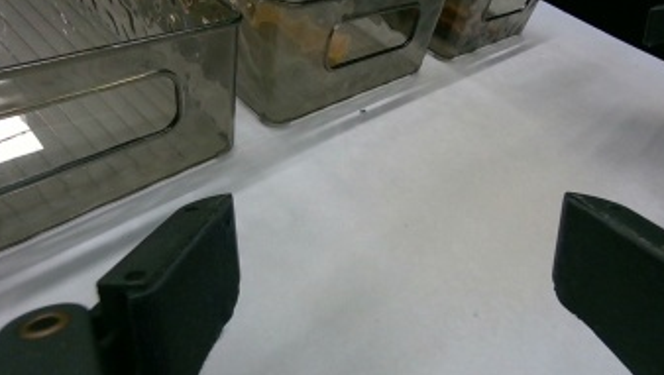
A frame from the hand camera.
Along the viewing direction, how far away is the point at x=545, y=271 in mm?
The depth is 215 millimeters.
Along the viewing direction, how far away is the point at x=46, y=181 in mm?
The depth is 168 millimeters.
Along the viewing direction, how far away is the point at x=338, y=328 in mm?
The depth is 176 millimeters.
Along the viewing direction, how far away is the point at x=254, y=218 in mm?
The depth is 208 millimeters.
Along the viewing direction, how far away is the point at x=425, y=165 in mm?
The depth is 259 millimeters.
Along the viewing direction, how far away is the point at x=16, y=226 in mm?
The depth is 171 millimeters.
